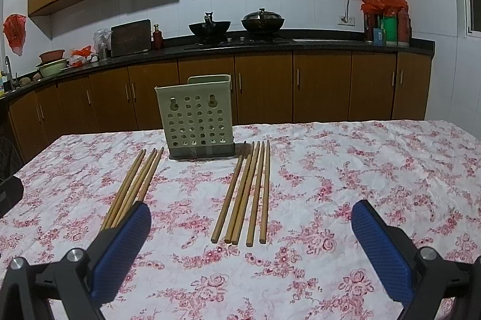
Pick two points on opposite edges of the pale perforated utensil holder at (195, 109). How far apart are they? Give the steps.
Real size: about 13.0 cm
Opposite edges: (161, 119), (231, 114)
Size in the image = sqrt((231 - 161)^2 + (119 - 114)^2) = 70 px
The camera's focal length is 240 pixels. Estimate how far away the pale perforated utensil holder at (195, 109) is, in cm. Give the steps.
Distance = focal length * real size / size in the image = 240 * 13.0 / 70 = 44.6 cm
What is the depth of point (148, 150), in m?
0.49
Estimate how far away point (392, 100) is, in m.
1.63
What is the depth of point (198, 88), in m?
0.40
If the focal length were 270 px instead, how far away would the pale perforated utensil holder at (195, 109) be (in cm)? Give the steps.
Distance = focal length * real size / size in the image = 270 * 13.0 / 70 = 50.1 cm
